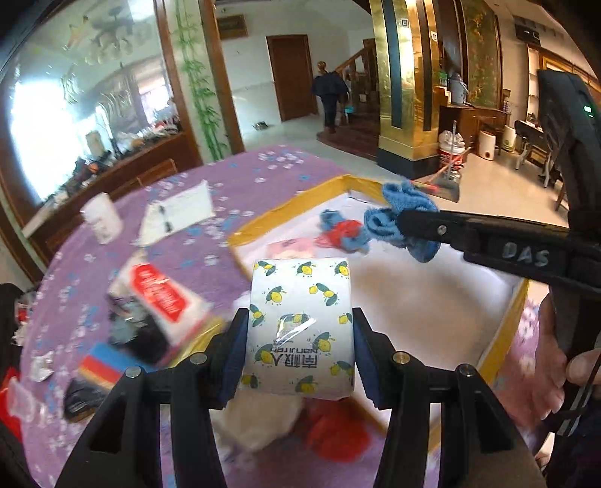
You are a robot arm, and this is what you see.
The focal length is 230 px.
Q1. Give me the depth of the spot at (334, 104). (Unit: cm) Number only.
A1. 263.5

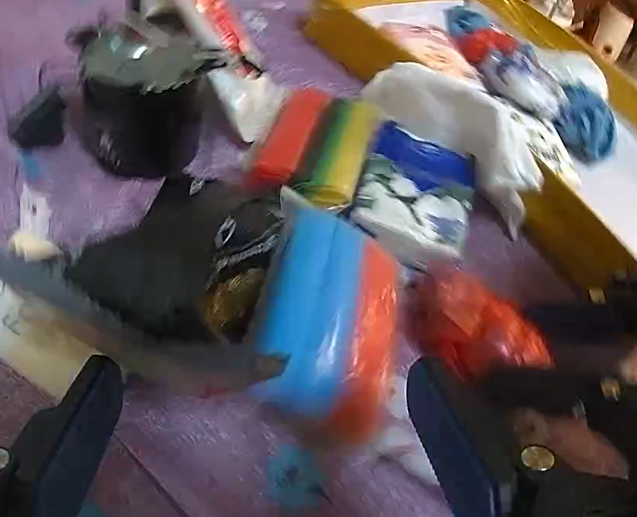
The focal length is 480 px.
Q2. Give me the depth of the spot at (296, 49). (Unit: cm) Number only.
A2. 30.9

